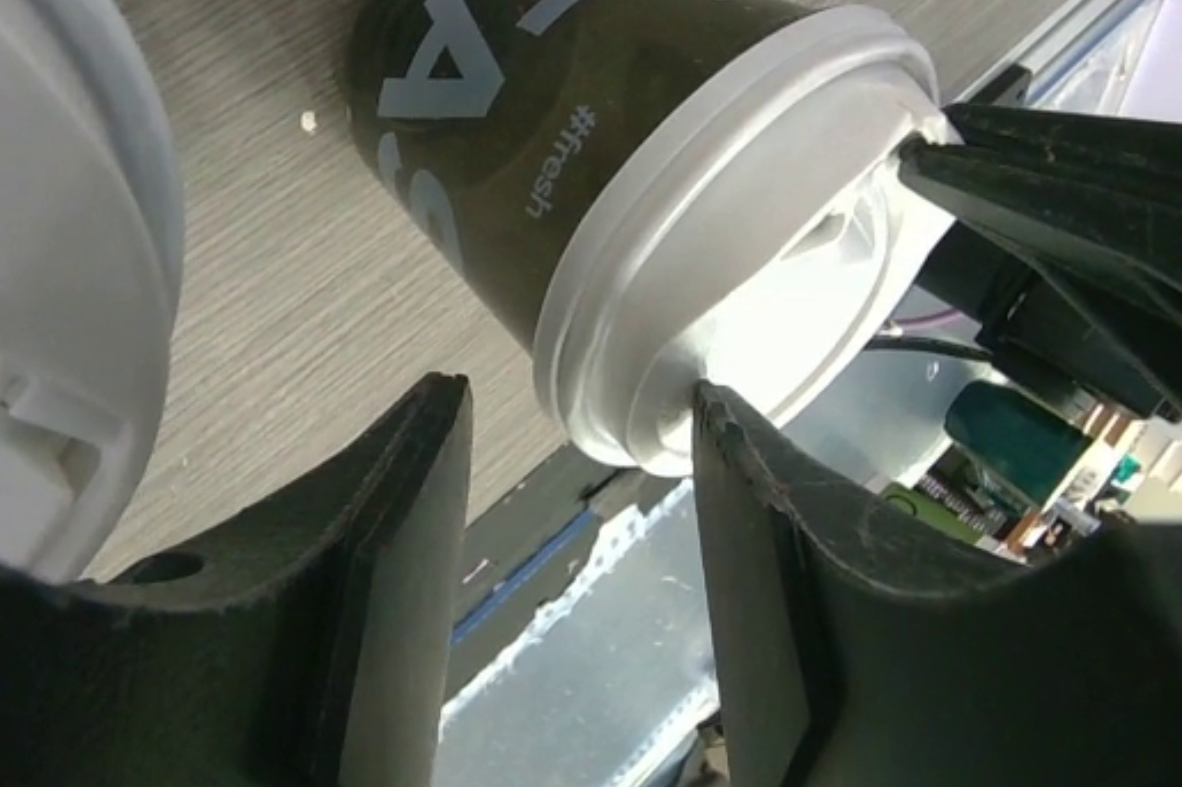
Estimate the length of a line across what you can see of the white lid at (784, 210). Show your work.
Real span ≈ 8.2 cm
Edges: (572, 436), (928, 59)
Apparent span = √((928 - 572)² + (436 - 59)²) = 519 px
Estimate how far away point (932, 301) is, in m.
0.46
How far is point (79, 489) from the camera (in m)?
0.08
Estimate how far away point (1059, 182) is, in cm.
12.9
